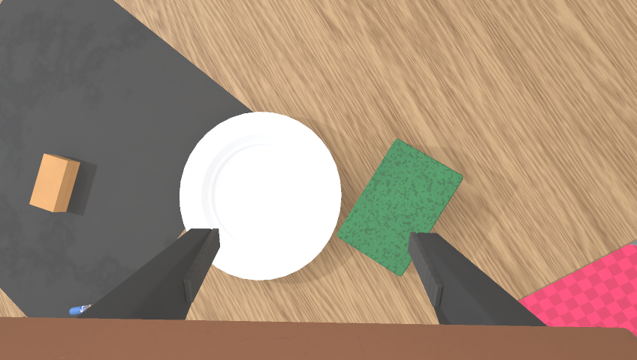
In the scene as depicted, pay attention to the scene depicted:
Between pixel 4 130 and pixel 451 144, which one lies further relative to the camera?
pixel 4 130

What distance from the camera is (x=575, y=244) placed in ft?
1.078

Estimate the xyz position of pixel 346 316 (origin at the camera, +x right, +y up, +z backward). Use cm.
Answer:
(2.8, -13.5, -35.8)

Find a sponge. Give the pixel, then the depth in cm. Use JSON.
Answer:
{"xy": [399, 205], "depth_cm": 32.7}

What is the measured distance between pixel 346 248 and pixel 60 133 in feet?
1.170

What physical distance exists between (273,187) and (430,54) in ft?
0.674

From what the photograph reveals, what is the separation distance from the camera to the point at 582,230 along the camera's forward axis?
328 mm

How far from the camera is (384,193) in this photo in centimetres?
33.0

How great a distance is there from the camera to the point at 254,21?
0.390 meters

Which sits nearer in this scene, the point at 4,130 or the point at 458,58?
the point at 458,58

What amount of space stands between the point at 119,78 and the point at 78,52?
6.4cm

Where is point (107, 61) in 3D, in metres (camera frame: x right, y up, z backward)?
(-0.243, 0.136, -0.416)

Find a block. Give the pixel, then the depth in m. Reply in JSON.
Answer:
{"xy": [54, 183], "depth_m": 0.400}

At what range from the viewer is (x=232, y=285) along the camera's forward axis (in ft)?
1.243

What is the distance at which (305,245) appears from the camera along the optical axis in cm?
35.5

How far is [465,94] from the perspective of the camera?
35.1cm

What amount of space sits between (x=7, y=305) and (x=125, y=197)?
0.638 ft

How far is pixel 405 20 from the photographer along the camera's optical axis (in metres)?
0.363

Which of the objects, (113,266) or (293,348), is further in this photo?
(113,266)

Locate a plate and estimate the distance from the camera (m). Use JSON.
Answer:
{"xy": [262, 194], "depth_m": 0.374}
